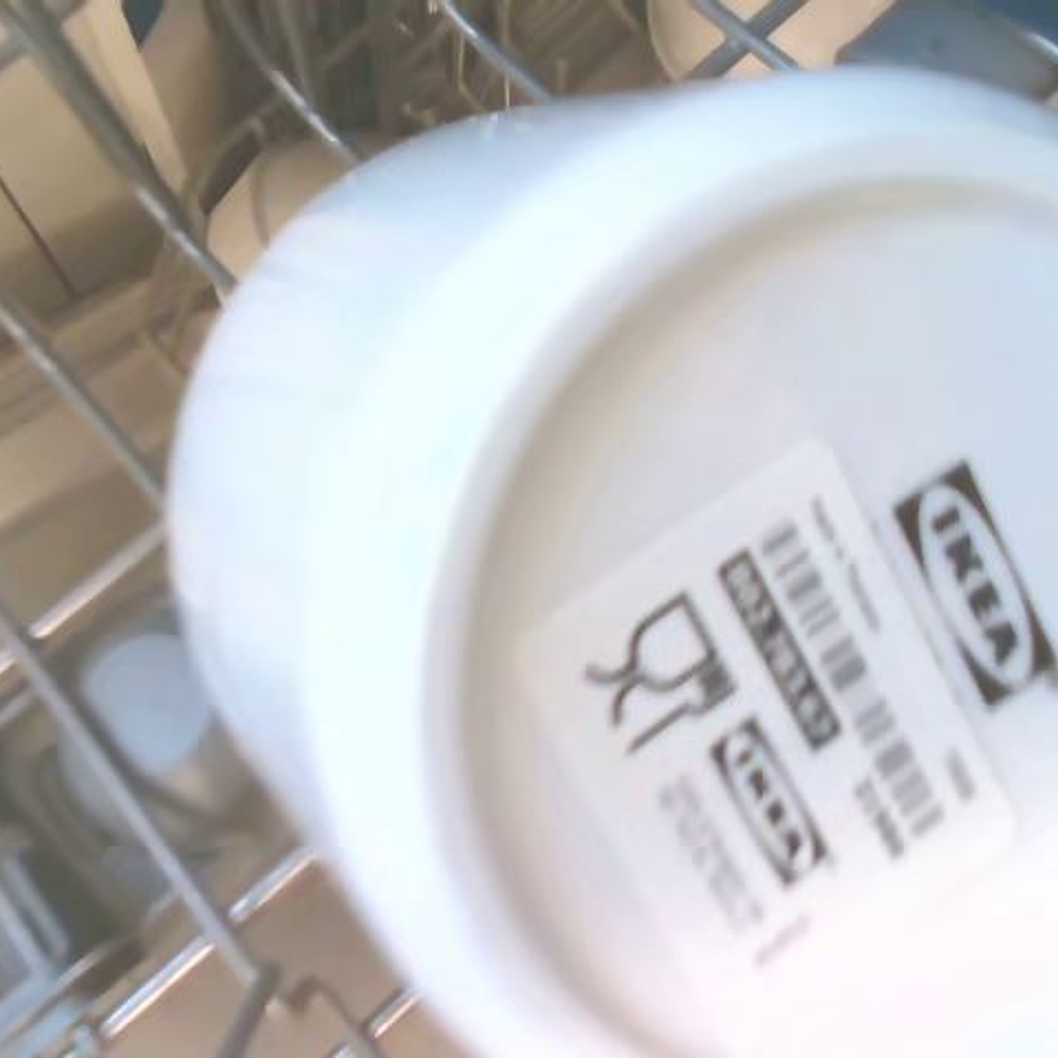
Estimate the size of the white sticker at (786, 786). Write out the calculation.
Actual span: about 3.4 cm
Edges: (662, 540), (855, 922)
Span in the image = sqrt((855 - 662)^2 + (922 - 540)^2) = 428 px
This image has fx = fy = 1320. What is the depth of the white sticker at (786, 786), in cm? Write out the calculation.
Distance from the camera = focal length * actual span / span in the image = 1320 * 3.4 / 428 = 10.5 cm
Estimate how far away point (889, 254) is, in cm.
9.7
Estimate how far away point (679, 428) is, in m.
0.097
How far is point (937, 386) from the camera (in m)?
0.100
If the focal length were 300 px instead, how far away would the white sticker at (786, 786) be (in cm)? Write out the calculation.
Distance from the camera = focal length * actual span / span in the image = 300 * 3.4 / 428 = 2.4 cm
